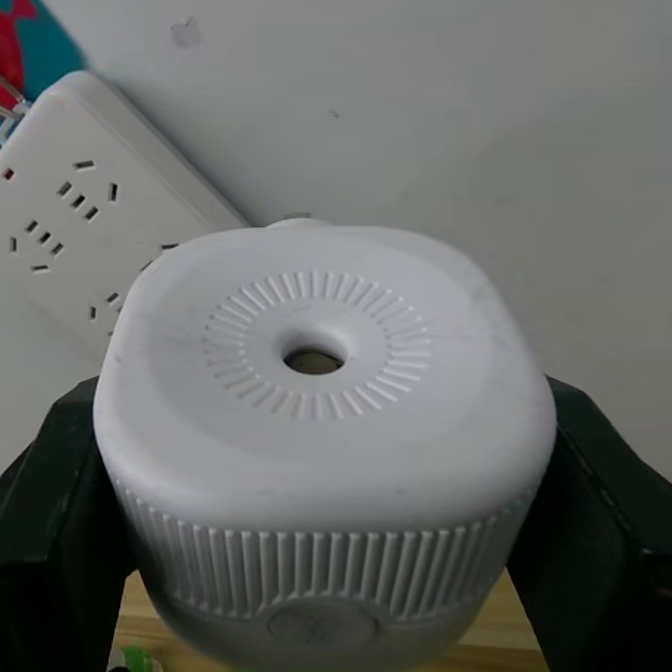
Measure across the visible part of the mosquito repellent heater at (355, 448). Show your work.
Real span ≈ 4.9 cm
Edge pixels: (98, 444), (548, 451)
Span in the image = √((548 − 98)² + (451 − 444)²) = 450 px
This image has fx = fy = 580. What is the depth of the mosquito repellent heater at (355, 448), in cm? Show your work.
Distance from the camera = focal length × real span / span in the image = 580 × 4.9 / 450 = 6.3 cm
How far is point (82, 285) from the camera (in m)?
0.23
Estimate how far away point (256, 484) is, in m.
0.06
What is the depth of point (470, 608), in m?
0.07
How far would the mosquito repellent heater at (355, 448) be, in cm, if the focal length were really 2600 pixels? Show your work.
Distance from the camera = focal length × real span / span in the image = 2600 × 4.9 / 450 = 28.3 cm
